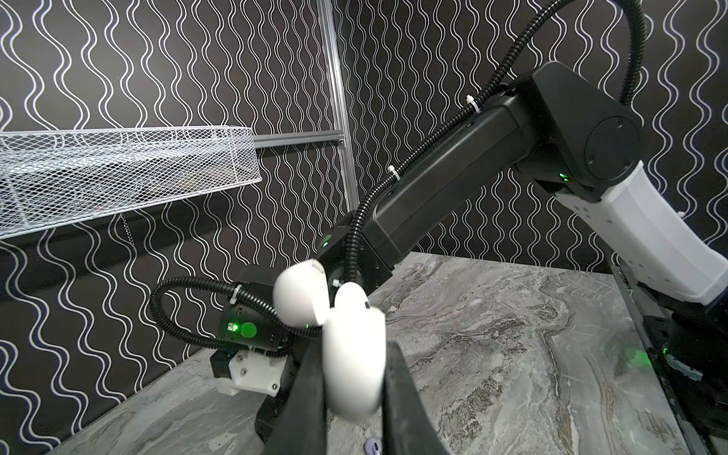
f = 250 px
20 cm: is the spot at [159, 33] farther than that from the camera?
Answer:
yes
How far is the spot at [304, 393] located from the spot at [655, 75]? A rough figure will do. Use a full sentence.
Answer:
As the crow flies, the spot at [304, 393] to the spot at [655, 75] is 77 cm.
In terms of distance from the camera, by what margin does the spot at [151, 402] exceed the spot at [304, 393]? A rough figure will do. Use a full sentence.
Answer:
Relative to the camera, the spot at [151, 402] is deeper than the spot at [304, 393] by 36 cm.
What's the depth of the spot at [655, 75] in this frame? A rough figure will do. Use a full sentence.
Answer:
The distance between the camera and the spot at [655, 75] comes out to 48 cm.
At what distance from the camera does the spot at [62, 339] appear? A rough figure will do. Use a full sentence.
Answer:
The spot at [62, 339] lies at roughly 41 cm from the camera.
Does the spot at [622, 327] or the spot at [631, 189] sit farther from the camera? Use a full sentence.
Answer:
Out of the spot at [622, 327] and the spot at [631, 189], the one further from the camera is the spot at [622, 327].
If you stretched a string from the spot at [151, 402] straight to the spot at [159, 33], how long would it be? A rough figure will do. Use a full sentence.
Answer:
The spot at [151, 402] and the spot at [159, 33] sit about 65 cm from each other.
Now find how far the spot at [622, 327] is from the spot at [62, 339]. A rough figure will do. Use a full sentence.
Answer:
Going straight from the spot at [62, 339] to the spot at [622, 327] covers 92 cm.
